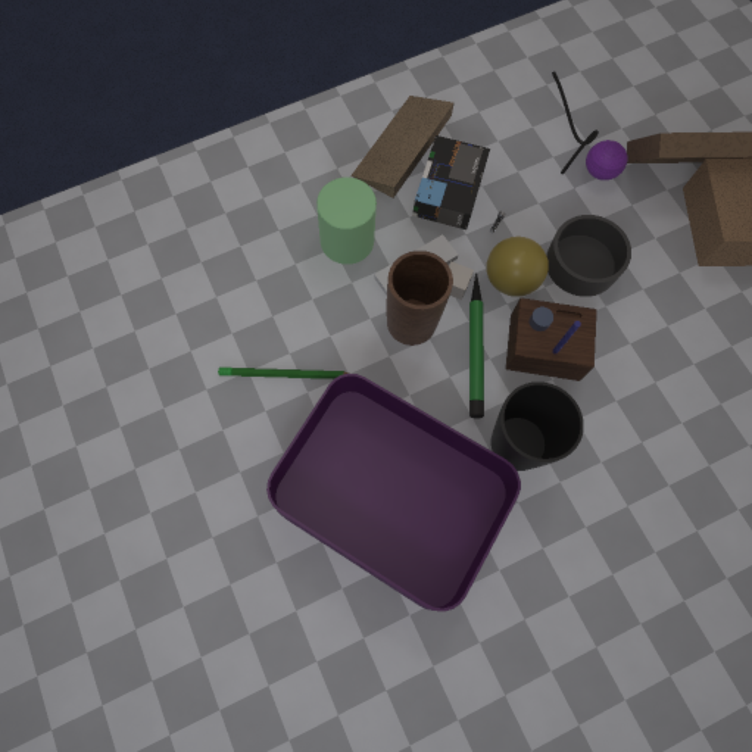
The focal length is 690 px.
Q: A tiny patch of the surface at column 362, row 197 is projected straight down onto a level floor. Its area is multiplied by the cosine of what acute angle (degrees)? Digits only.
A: 0
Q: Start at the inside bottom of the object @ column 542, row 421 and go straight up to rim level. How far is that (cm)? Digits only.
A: 7.9
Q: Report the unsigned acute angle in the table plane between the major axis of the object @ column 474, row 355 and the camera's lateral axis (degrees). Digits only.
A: 87
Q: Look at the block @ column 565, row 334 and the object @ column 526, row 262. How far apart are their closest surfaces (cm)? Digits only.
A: 1.0
